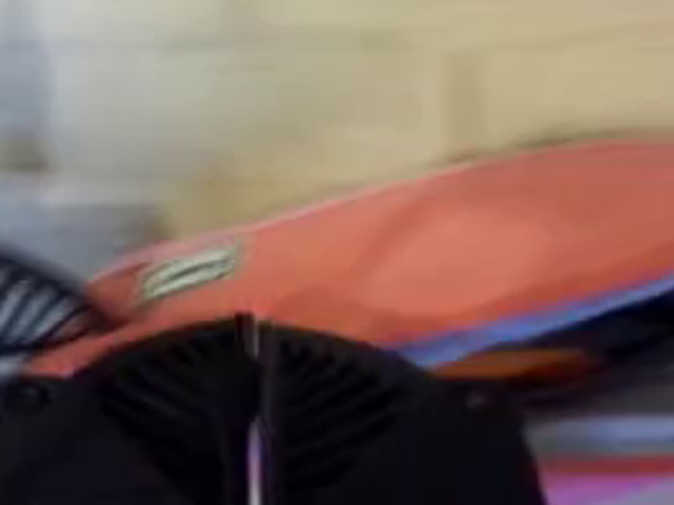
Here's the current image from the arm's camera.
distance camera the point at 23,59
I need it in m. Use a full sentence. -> The distance between the lens and the point at 23,59 is 0.351 meters.
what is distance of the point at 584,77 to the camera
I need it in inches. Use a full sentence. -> The range from the camera to the point at 584,77 is 12.1 inches.
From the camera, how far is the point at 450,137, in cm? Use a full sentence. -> The estimated depth of the point at 450,137 from the camera is 31.7 centimeters.
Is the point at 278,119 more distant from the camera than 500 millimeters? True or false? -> false
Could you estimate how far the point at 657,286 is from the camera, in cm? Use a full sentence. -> The point at 657,286 appears at a camera distance of 22.2 centimeters.
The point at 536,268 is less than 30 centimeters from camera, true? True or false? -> true
